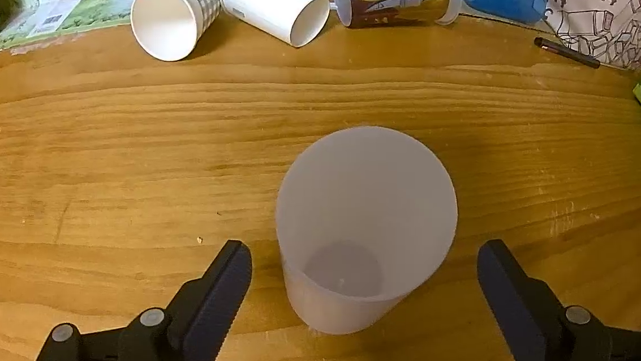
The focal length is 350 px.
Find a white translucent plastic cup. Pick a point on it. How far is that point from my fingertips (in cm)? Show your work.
Where the fingertips would meet: at (359, 245), depth ≈ 13.1 cm
White translucent plastic cup: at (365, 228), depth ≈ 10.5 cm
Ahead = object depth - fingertip depth = 10.5 - 13.1 = -2.6 cm
Right of the fingertips ≈ 0.2 cm
Down from the fingertips ≈ -1.2 cm
Distance = sqrt(ahead^2 + right^2 + down^2) = sqrt((-2.6)^2 + 0.2^2 + (-1.2)^2) = 2.9 cm
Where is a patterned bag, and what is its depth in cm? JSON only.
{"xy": [608, 12], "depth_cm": 34.5}
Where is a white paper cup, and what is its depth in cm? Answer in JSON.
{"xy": [275, 3], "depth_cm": 26.4}
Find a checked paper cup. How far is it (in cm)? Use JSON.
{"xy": [172, 16], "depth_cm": 24.3}
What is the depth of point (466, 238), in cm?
20.8
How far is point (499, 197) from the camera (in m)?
0.23
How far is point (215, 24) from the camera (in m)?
0.31
